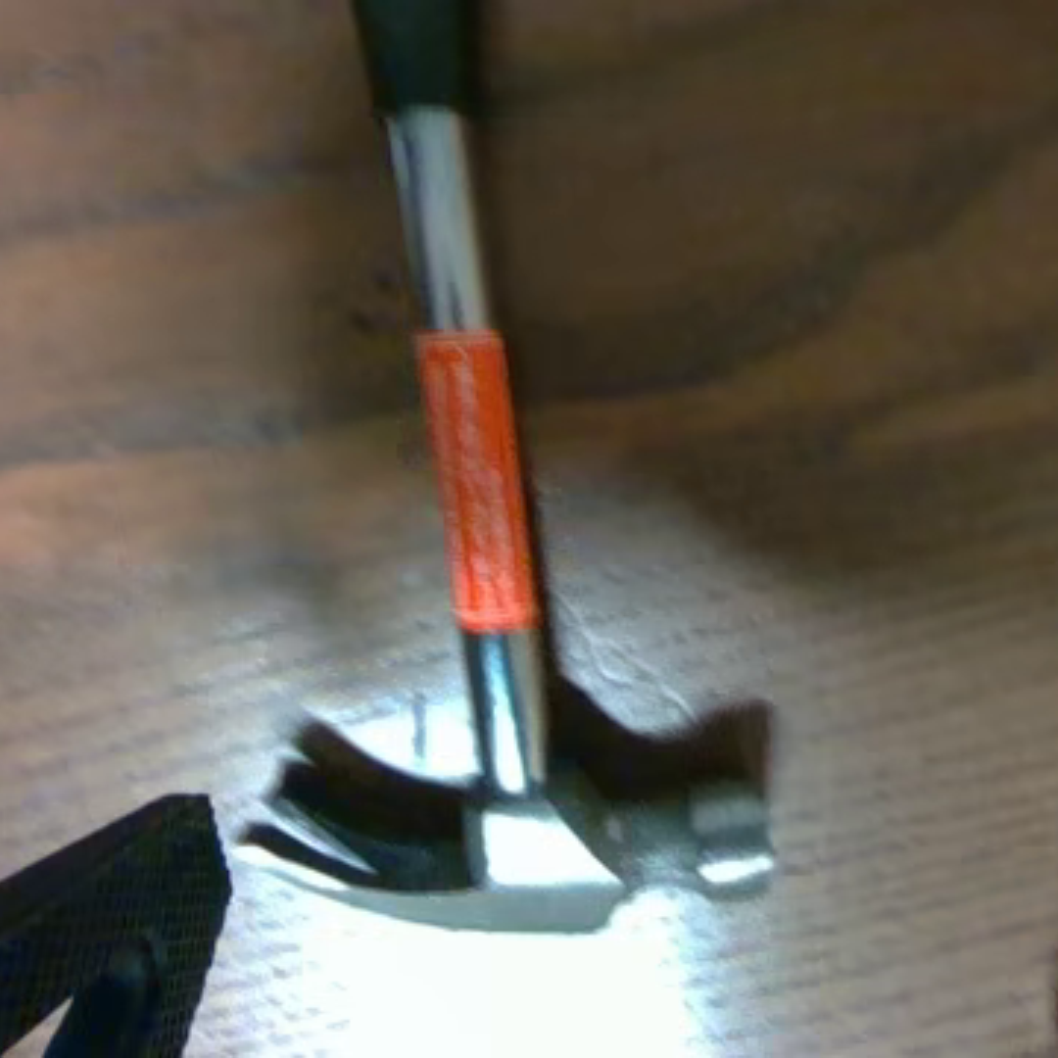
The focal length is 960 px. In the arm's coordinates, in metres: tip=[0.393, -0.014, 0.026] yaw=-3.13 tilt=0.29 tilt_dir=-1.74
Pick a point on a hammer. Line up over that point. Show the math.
Hammer: pixel (518, 853)
Spot straight below the gripper: (656, 739)
Offset right in the image ≈ -0.018 m
Offset up in the image ≈ -0.010 m
Image right, in the arm's axes = (cos(yaw), sin(yaw)) = (cos(-3.13), sin(-3.13)) = (-1.000, -0.012)
Image up, in the arm's axes = (-sin(yaw), cos(yaw)) = (0.012, -1.000)
Move = offset right × image right + offset up × image up = -0.018 × (-1.000, -0.012) + (-0.010) × (0.012, -1.000) = (0.018, 0.010) m
New position = tip + move = (0.393, -0.014) + (0.018, 0.010) = (0.411, -0.004) m
Length of the move = √(0.018² + 0.010²) = 0.021 m
Lined up already (within 0.02 m)? 0.021 ≥ 0.02, so no
